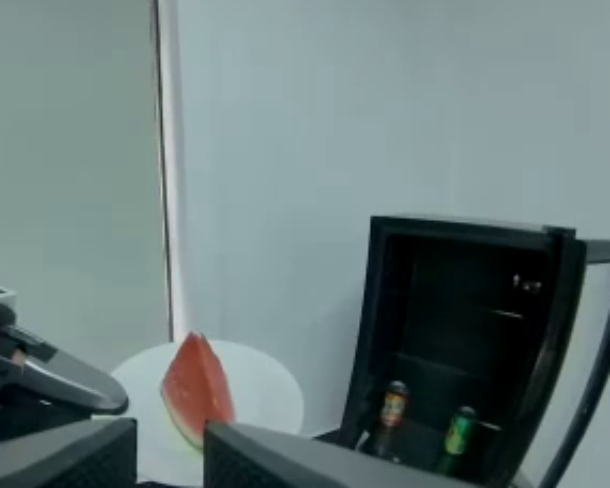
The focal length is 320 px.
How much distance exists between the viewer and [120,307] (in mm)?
925

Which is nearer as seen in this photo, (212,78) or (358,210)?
(212,78)

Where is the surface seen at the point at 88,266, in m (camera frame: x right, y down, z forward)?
(-0.661, 0.064, 0.848)

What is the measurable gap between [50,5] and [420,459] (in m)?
1.761

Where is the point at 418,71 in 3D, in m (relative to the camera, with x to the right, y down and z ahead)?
(0.496, -0.691, 1.324)

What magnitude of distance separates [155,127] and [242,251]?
0.491 m

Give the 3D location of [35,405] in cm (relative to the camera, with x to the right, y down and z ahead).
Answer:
(-17.7, 11.4, 15.3)

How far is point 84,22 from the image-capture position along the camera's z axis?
0.751 m

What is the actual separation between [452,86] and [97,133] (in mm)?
1413

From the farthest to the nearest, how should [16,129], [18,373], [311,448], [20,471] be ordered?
[16,129] → [18,373] → [311,448] → [20,471]

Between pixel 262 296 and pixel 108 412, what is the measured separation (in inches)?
34.08

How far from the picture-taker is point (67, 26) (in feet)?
2.365

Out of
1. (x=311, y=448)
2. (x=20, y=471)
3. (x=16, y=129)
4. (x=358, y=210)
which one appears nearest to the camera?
(x=20, y=471)

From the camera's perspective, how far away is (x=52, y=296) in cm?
78.4

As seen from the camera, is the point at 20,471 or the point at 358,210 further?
the point at 358,210

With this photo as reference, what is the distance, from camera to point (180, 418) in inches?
6.82

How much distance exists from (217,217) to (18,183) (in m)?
0.619

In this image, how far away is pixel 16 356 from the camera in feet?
0.478

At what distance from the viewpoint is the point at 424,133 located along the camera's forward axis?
4.514 ft

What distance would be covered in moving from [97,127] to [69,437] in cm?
102.4

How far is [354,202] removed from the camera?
1.196 metres

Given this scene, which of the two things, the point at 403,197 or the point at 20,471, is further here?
the point at 403,197

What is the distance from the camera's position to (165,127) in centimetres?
93.0
